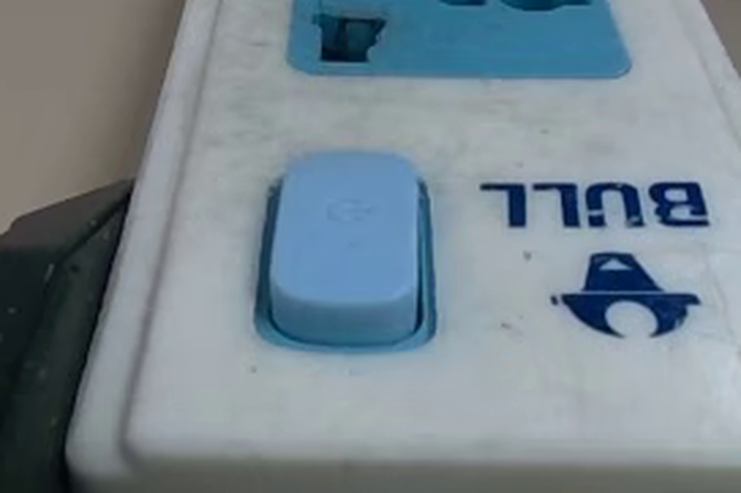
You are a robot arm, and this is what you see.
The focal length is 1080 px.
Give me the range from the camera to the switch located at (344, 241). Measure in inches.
Close to 3.1 inches.

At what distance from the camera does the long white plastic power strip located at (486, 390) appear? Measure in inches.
Approximately 2.8 inches.

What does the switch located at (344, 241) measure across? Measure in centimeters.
1.1 centimeters or so.

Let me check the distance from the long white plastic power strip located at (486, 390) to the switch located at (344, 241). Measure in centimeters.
1.5 centimeters

